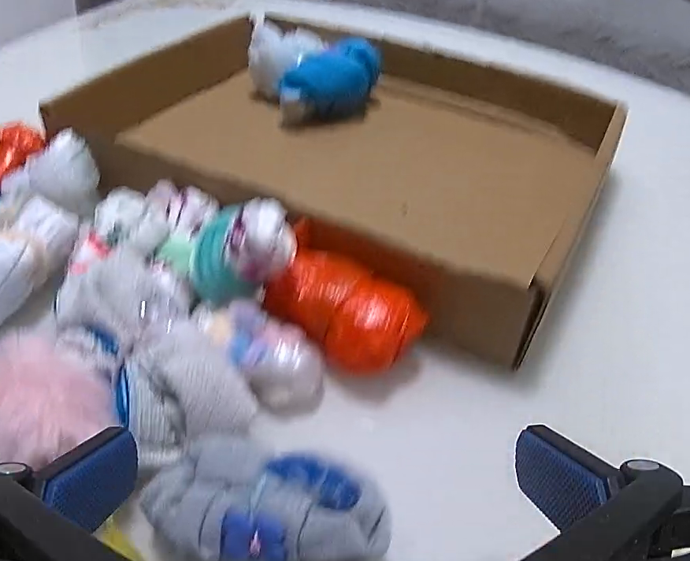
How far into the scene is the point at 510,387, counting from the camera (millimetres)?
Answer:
The point at 510,387 sits about 232 millimetres away.
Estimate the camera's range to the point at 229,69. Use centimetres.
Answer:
Around 46.1 centimetres.
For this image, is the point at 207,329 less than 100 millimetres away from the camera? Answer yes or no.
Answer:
no
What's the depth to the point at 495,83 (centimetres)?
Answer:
Roughly 39.4 centimetres.
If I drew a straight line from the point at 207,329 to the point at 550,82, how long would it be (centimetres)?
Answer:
I get 29.4 centimetres.
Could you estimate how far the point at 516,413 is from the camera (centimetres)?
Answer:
It's 22.2 centimetres away.
